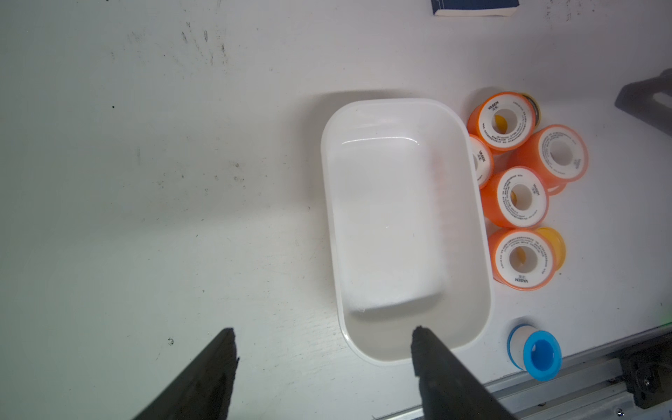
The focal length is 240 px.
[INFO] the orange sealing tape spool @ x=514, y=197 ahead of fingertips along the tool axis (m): 0.214
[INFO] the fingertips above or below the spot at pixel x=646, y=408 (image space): above
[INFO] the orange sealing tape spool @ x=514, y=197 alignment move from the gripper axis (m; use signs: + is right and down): [+0.235, +0.039]
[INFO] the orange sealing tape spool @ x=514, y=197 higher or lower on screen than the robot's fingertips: higher
